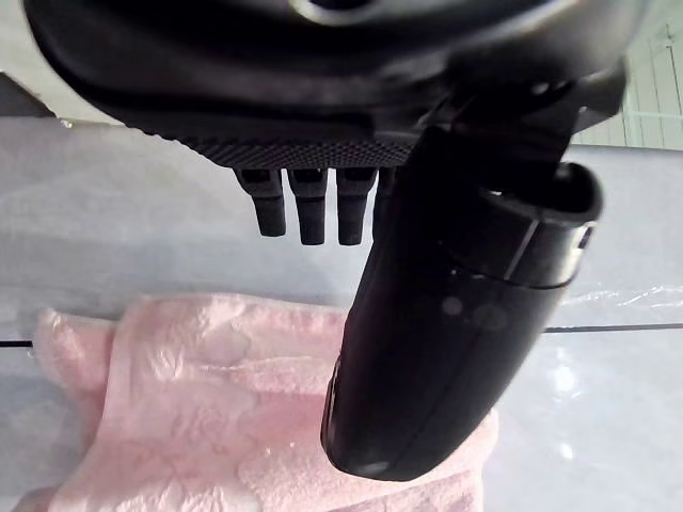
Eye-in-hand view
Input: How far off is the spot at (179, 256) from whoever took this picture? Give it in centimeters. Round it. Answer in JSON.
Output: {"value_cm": 30}
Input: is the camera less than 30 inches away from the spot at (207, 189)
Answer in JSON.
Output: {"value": true}
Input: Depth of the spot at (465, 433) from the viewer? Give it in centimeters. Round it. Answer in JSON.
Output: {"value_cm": 6}
